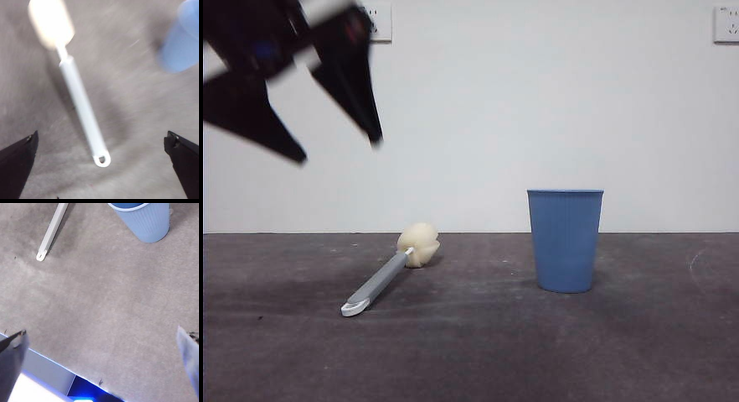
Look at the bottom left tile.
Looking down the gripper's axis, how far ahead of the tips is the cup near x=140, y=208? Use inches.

6.8

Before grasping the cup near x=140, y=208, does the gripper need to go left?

No.

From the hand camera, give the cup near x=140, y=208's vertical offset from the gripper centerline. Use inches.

up by 2.7

